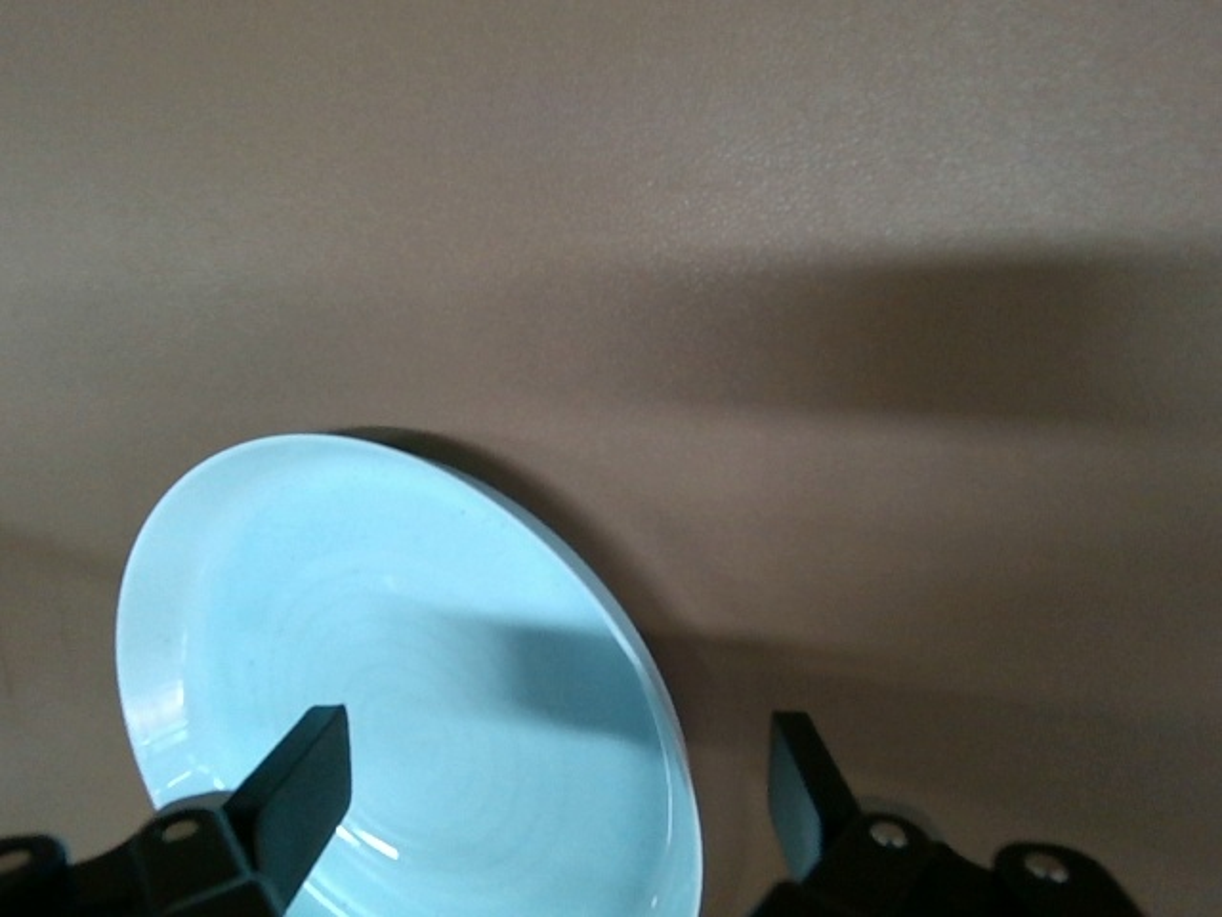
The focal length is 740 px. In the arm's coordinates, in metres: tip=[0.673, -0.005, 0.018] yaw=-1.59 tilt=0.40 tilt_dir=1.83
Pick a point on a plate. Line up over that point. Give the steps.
Plate: at (312, 568)
Going straight down, the gripper lands at: (592, 698)
Error right in the image ≈ -0.084 m
Error up in the image ≈ 0.021 m
Image right, in the arm's axes = (cos(yaw), sin(yaw)) = (cos(-1.59), sin(-1.59)) = (-0.019, -1.000)
Image up, in the arm's axes = (-sin(yaw), cos(yaw)) = (1.000, -0.019)
Move = error right × image right + error up × image up = -0.084 × (-0.019, -1.000) + 0.021 × (1.000, -0.019) = (0.023, 0.084) m
Goal = tip + move = (0.673, -0.005) + (0.023, 0.084) = (0.696, 0.079) m
Length of the move = √(0.023² + 0.084²) = 0.087 m
Lined up to begin with (within 0.02 m)? 0.087 ≥ 0.02, so no
